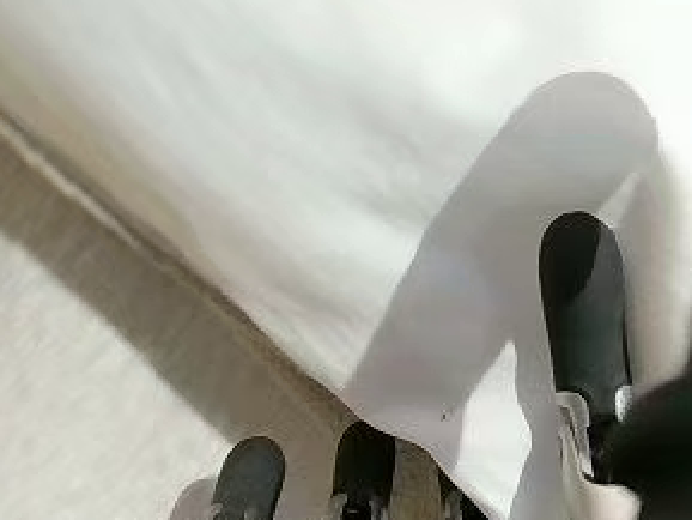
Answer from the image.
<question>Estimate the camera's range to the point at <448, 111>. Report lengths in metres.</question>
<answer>0.13 metres or so.</answer>
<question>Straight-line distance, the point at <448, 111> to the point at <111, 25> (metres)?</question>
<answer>Best guess: 0.07 metres.</answer>
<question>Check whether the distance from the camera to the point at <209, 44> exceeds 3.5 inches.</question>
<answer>Yes</answer>
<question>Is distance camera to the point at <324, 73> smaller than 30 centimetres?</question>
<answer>Yes</answer>
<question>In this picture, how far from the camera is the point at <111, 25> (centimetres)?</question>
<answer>The depth is 15 centimetres.</answer>
